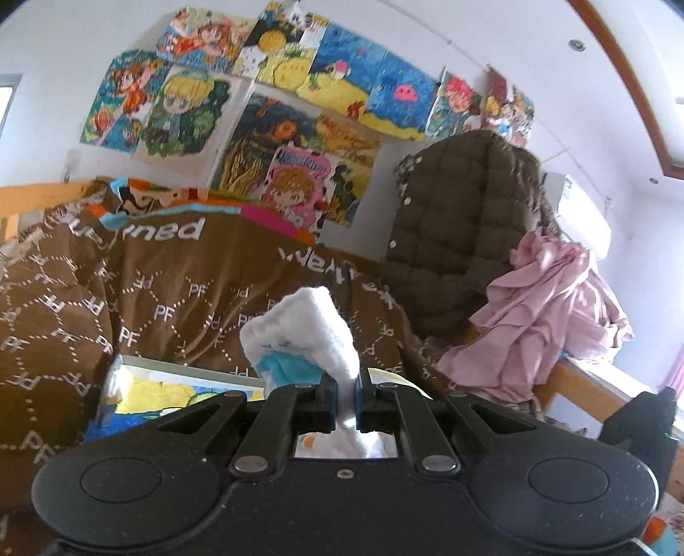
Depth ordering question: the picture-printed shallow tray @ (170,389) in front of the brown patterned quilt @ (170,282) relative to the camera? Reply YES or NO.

YES

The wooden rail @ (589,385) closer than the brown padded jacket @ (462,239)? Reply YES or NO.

YES

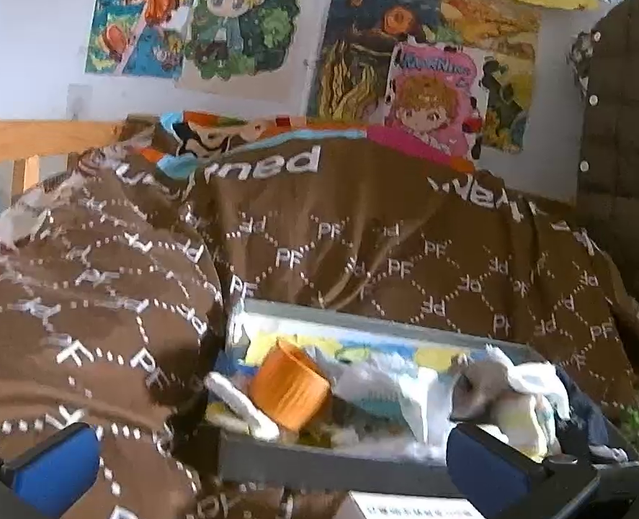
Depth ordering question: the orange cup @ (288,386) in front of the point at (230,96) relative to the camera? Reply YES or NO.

YES

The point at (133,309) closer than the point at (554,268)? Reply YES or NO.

YES

